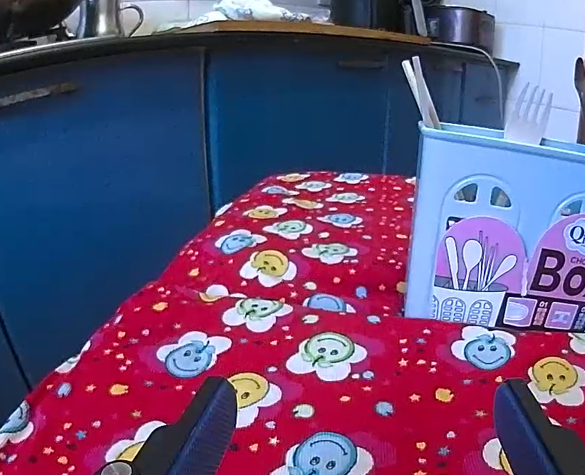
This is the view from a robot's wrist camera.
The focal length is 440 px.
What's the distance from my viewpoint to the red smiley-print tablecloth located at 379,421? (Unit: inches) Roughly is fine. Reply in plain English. The z-distance from the camera to the red smiley-print tablecloth located at 379,421 is 7 inches.
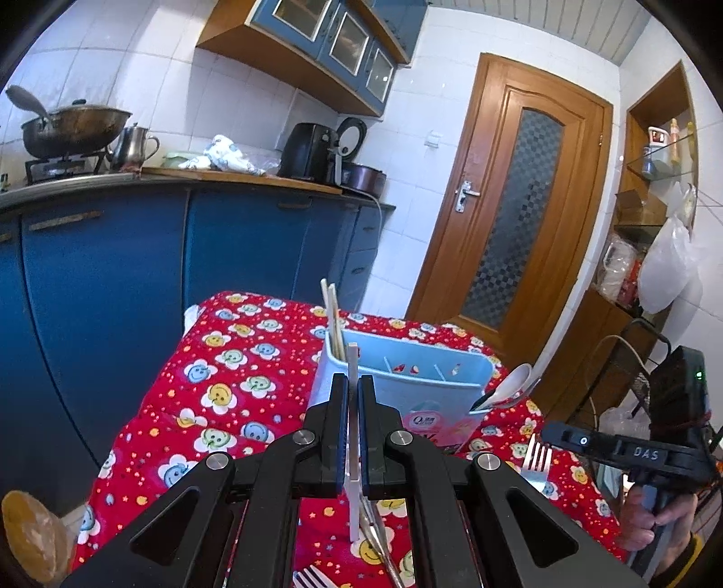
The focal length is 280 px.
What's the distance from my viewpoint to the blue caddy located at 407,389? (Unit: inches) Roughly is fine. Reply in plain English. The z-distance from the camera to the blue caddy located at 407,389 is 9 inches.
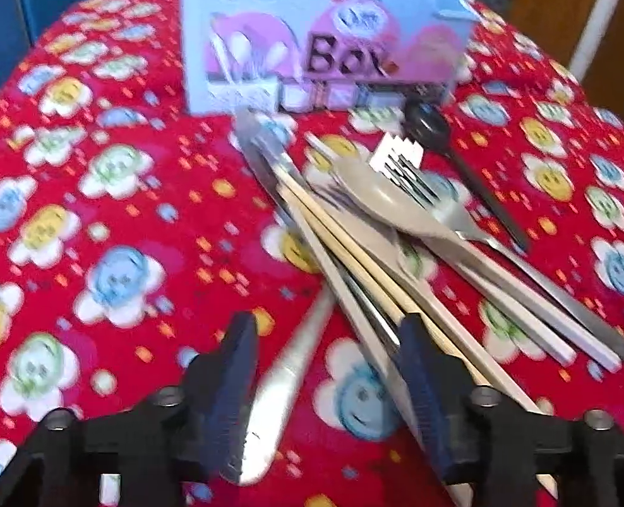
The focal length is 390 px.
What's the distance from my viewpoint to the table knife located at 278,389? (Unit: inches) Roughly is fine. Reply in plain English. The z-distance from the camera to the table knife located at 278,389 is 5 inches.
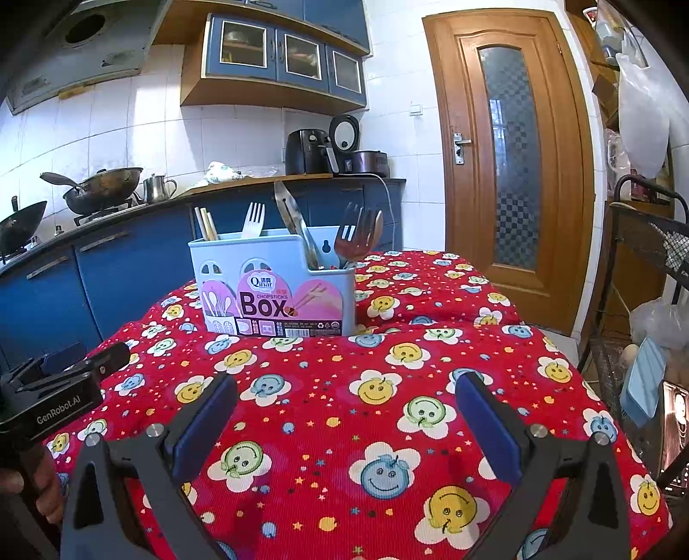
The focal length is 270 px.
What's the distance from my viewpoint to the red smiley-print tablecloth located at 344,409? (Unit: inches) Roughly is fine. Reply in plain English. The z-distance from the camera to the red smiley-print tablecloth located at 344,409 is 7 inches.
